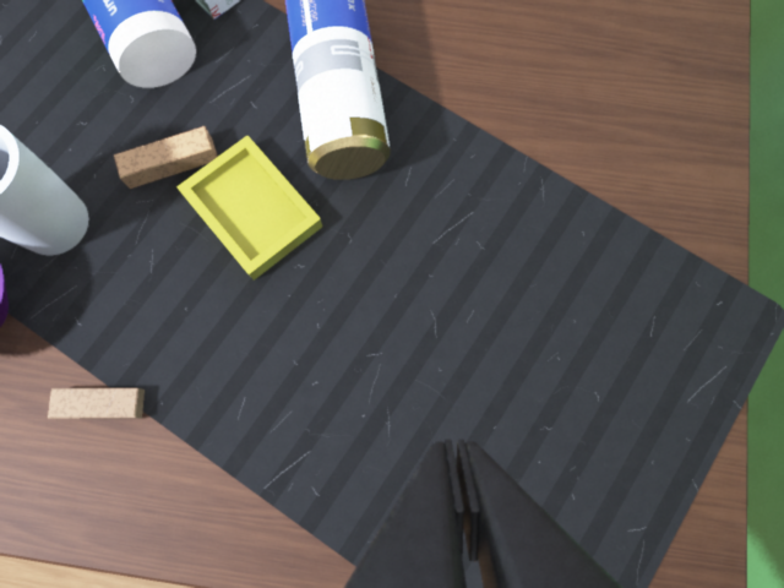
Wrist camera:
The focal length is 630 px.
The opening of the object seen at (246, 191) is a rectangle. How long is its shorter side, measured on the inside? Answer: 45 millimetres
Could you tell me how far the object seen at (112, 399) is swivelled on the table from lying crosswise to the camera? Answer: 0 deg
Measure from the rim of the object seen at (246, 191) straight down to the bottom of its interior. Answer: 9 millimetres
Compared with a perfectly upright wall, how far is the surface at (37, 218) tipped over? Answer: 2 deg
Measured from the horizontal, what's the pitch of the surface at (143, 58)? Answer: 90 deg
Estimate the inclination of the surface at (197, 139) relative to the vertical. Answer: 90 deg
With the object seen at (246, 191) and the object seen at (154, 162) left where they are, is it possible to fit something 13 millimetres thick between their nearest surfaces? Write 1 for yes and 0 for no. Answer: 0
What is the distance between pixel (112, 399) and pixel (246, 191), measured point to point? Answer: 155 millimetres
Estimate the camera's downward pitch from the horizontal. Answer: 75 deg
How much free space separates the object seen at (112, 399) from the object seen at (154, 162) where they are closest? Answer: 135 millimetres
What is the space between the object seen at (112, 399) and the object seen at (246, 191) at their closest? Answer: 95 millimetres
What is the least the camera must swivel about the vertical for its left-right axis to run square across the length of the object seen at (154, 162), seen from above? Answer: 70 deg
